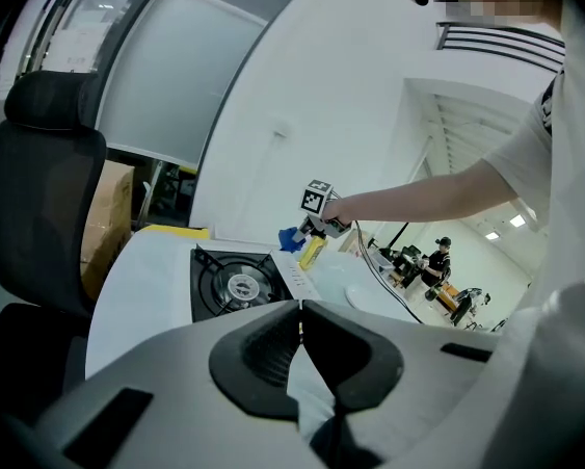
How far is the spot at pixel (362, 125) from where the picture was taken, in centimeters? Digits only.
106.1
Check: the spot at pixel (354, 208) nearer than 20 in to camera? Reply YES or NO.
YES
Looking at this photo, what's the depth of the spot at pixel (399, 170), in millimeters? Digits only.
1631
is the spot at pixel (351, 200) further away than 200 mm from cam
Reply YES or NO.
YES
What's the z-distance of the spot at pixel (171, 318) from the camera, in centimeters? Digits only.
20.5
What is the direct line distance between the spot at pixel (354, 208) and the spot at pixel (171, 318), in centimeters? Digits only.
44.0
